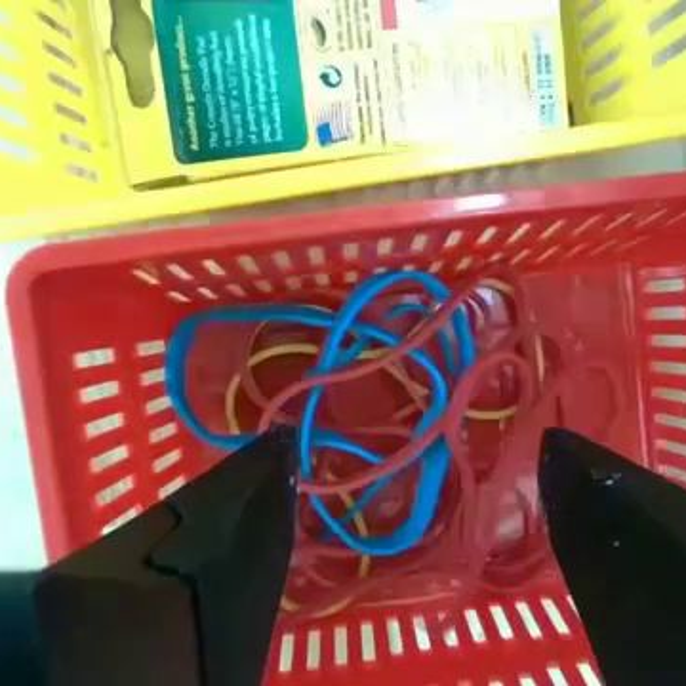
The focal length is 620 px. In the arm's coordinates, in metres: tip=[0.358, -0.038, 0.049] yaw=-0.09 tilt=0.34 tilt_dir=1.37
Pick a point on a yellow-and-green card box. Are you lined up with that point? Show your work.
Yellow-and-green card box: at (322, 69)
Where the gripper would land: (396, 412)
Error right in the image ≈ -0.019 m
Error up in the image ≈ 0.085 m
Image right, in the arm's axes = (cos(yaw), sin(yaw)) = (cos(-0.09), sin(-0.09)) = (0.996, -0.090)
Image up, in the arm's axes = (-sin(yaw), cos(yaw)) = (0.090, 0.996)
Move = error right × image right + error up × image up = -0.019 × (0.996, -0.090) + 0.085 × (0.090, 0.996) = (-0.011, 0.086) m
New position = tip + move = (0.358, -0.038) + (-0.011, 0.086) = (0.347, 0.048) m
Length of the move = √((-0.011)² + 0.086²) = 0.087 m
Lined up (within 0.02 m)? 0.087 ≥ 0.02, so no
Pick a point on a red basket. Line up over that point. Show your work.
Red basket: at (58, 399)
Where the gripper would land: (396, 412)
Error right in the image ≈ -0.066 m
Error up in the image ≈ 0.008 m
Image right, in the arm's axes = (cos(yaw), sin(yaw)) = (cos(-0.09), sin(-0.09)) = (0.996, -0.090)
Image up, in the arm's axes = (-sin(yaw), cos(yaw)) = (0.090, 0.996)
Move = error right × image right + error up × image up = -0.066 × (0.996, -0.090) + 0.008 × (0.090, 0.996) = (-0.065, 0.014) m
New position = tip + move = (0.358, -0.038) + (-0.065, 0.014) = (0.293, -0.024) m
Length of the move = √((-0.065)² + 0.014²) = 0.066 m
Lined up before the move (within 0.02 m)? 0.066 ≥ 0.02, so no
